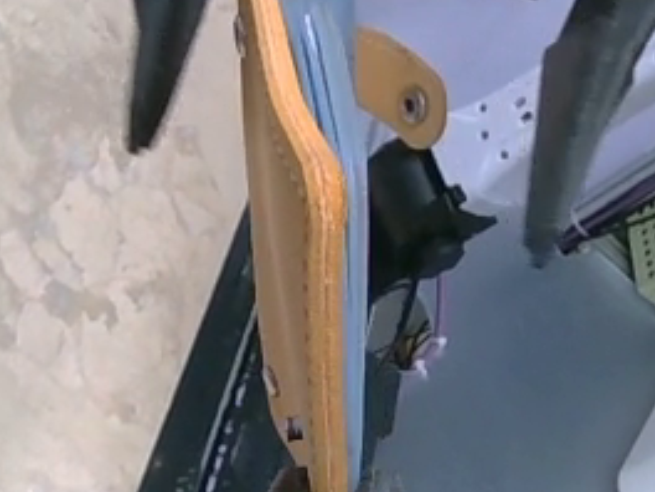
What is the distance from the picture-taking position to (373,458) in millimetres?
671

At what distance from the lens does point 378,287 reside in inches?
27.44

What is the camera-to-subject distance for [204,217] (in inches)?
27.30

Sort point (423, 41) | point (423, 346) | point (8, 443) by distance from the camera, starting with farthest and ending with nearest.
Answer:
point (423, 41) > point (423, 346) > point (8, 443)

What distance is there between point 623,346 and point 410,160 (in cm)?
46.7

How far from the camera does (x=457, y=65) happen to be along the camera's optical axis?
941mm

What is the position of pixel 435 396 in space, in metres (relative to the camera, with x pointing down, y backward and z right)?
(0.118, -0.751, 0.085)

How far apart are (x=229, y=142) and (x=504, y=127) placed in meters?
0.237

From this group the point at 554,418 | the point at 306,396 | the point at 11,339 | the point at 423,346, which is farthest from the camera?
the point at 554,418

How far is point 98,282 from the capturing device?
603 millimetres

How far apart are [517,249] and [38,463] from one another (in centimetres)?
55.7

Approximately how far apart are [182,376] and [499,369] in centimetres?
32.5

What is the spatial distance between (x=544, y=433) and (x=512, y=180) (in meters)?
0.305

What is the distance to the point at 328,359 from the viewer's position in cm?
10.4

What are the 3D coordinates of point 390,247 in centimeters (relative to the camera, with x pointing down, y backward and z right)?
(0.2, -65.6, 4.4)

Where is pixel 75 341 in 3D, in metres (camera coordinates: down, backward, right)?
(0.056, -0.570, -0.145)

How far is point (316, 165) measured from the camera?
0.330 feet

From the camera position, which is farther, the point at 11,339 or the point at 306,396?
the point at 11,339

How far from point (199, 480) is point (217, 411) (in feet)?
0.167

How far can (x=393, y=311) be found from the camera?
739 millimetres

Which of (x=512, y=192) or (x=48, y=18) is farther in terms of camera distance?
(x=48, y=18)

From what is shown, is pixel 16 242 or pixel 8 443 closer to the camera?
pixel 8 443

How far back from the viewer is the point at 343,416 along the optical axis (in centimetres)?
10.8
